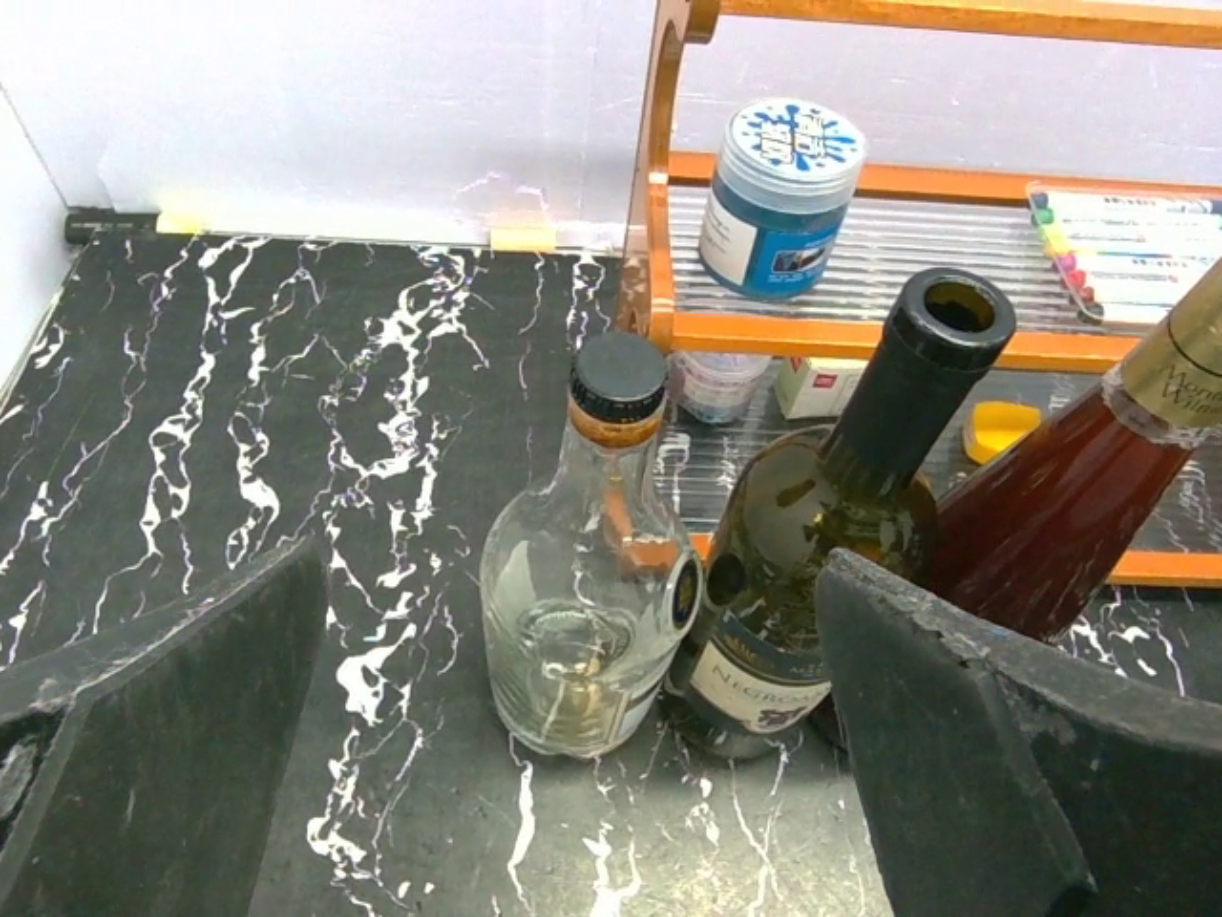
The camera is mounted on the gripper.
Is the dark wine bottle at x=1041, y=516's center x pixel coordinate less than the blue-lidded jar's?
No.

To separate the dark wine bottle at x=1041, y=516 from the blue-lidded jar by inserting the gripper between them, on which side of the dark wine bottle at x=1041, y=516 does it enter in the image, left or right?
Left.

